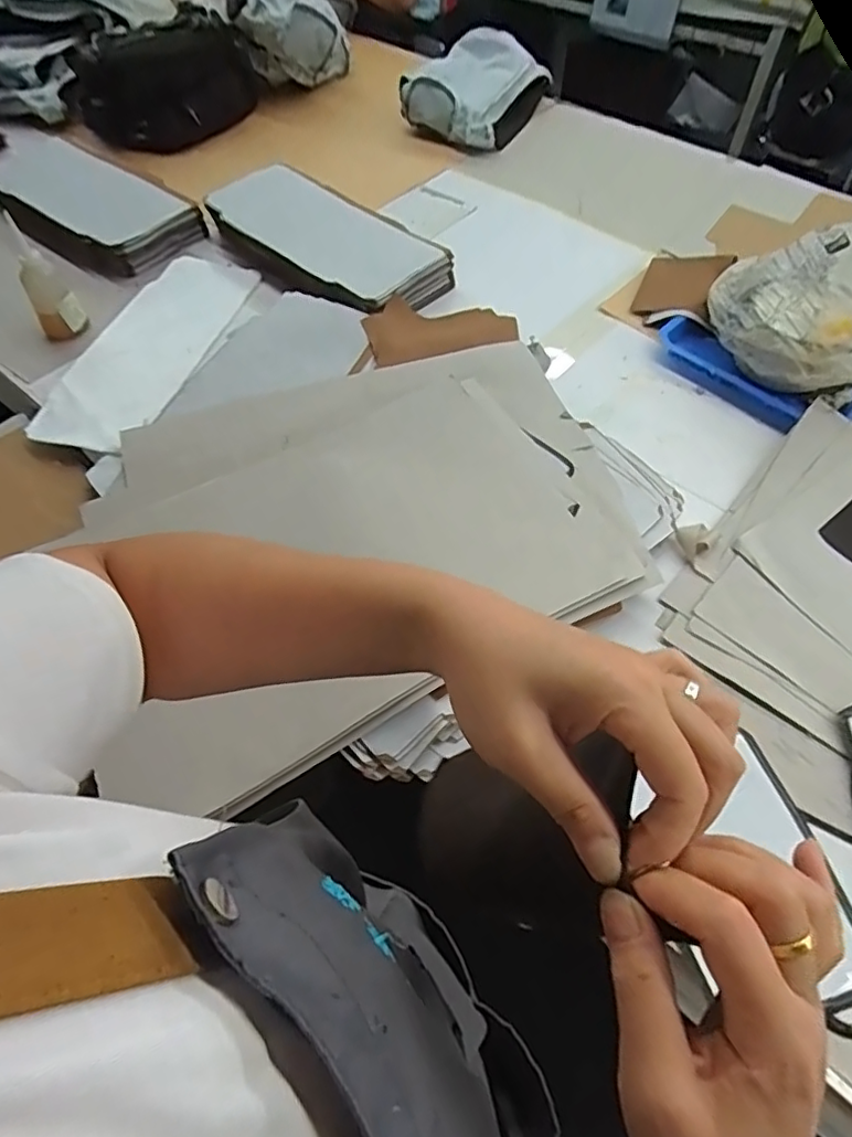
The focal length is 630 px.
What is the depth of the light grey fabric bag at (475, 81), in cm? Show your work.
Edges: (511, 35), (420, 131)
Physical size ~ 24.6 cm
Apparent size = sqrt((511 - 420)**2 + (131 - 35)**2) = 132 px
Depth = focal length * physical size / apparent size = 630 * 24.6 / 132 = 117.4 cm
